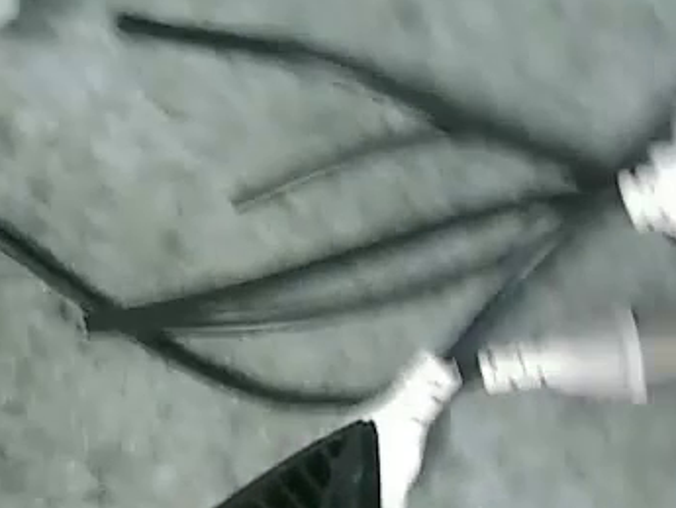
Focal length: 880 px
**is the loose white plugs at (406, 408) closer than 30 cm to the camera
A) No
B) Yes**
B) Yes

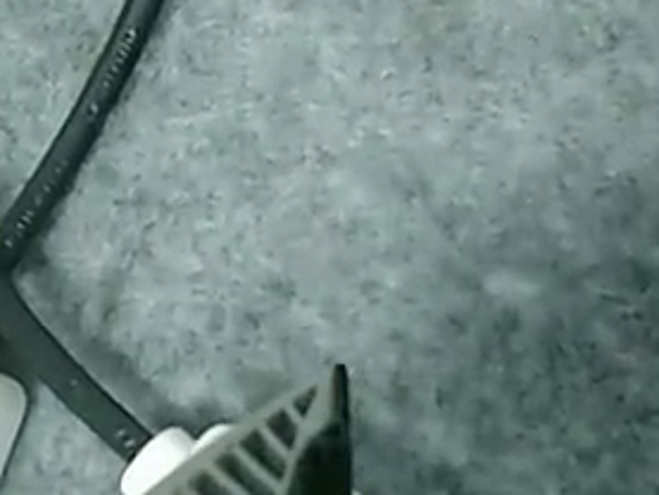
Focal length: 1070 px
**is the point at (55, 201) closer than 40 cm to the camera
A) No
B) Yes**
B) Yes

